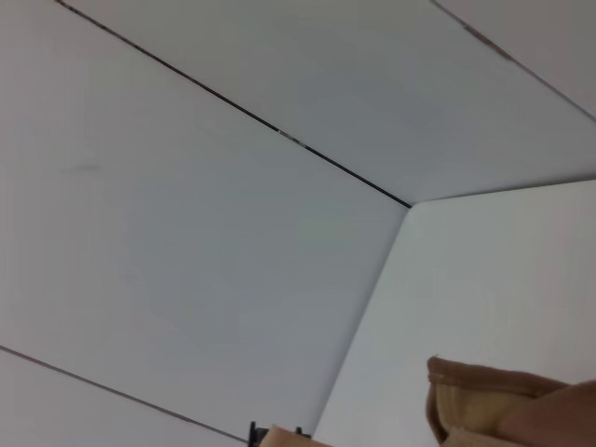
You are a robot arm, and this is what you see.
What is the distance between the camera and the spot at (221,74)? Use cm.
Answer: 68.7 cm
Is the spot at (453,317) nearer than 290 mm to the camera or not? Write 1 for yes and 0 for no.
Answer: 0
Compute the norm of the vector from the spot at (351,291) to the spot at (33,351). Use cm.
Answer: 42.2 cm
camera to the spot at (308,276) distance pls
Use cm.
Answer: 80.2 cm
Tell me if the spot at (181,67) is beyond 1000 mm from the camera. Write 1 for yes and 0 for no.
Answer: 0
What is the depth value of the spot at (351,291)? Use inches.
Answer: 32.3 in
